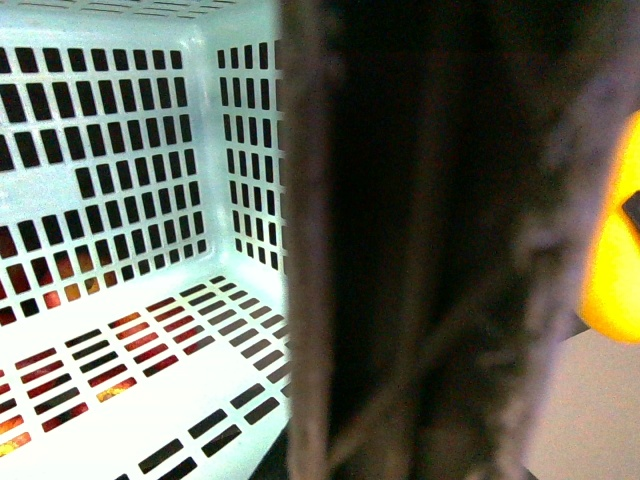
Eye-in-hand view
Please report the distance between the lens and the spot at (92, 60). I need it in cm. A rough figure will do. 24 centimeters
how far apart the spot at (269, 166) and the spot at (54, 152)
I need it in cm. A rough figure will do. 14 centimeters
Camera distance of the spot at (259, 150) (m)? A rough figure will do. 0.28 meters
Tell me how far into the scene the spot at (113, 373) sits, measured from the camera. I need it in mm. 256 millimeters
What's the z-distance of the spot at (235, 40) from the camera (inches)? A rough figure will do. 10 inches
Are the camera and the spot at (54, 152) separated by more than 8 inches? yes
